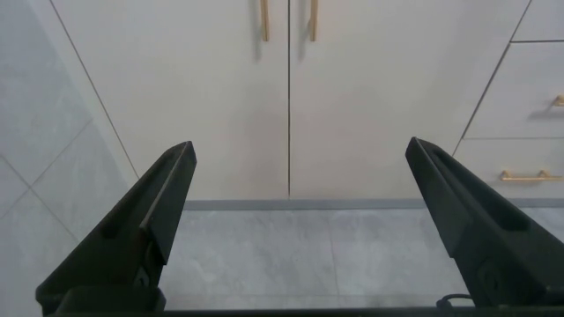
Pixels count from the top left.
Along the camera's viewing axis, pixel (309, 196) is 33 in out.
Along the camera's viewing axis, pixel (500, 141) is 28 in out.
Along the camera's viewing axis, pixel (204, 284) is 31 in out.
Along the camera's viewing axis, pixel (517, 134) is 28 in out.
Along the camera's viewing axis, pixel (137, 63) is 22 in out.
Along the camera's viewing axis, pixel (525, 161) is 30 in out.
